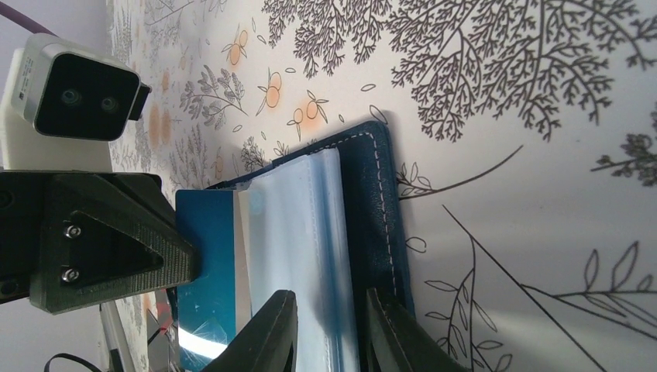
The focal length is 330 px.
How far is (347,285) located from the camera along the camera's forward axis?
9.9 cm

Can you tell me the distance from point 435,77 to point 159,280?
0.142 m

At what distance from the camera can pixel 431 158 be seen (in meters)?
0.085

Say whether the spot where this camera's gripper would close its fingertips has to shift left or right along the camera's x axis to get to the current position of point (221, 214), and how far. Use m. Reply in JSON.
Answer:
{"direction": "left", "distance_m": 0.051}

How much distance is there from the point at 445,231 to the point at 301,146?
2.61 inches

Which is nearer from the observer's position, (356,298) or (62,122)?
(356,298)

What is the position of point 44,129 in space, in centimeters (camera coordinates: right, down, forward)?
(-13.5, -2.8, 15.5)

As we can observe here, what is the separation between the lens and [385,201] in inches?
3.68

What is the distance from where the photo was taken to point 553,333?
0.065 metres

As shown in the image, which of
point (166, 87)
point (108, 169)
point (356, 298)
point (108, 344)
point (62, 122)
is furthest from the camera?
point (108, 344)

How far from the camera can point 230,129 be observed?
0.178 metres

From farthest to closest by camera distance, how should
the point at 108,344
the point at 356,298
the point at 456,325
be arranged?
the point at 108,344, the point at 356,298, the point at 456,325

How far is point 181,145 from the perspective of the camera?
9.66 inches

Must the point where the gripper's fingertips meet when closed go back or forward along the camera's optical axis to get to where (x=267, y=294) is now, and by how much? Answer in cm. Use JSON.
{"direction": "forward", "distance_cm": 3.3}

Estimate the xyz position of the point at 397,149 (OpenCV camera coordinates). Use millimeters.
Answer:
(19, -11, 94)

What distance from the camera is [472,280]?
0.078 m

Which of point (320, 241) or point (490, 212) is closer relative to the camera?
point (490, 212)

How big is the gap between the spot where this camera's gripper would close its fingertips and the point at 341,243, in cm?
1.8

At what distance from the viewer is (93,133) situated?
6.83 inches

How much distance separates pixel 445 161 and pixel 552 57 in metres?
0.030

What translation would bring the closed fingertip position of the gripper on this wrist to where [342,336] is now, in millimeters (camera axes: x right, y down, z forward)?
(2, 10, 4)

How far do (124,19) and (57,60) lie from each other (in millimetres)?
342

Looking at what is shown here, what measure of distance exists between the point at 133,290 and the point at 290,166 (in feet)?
0.344

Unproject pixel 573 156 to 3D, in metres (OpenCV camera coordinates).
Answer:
(0.046, -0.006, 0.062)

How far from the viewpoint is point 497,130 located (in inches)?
2.85

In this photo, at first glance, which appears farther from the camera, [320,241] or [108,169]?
[108,169]

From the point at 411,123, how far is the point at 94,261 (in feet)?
0.547
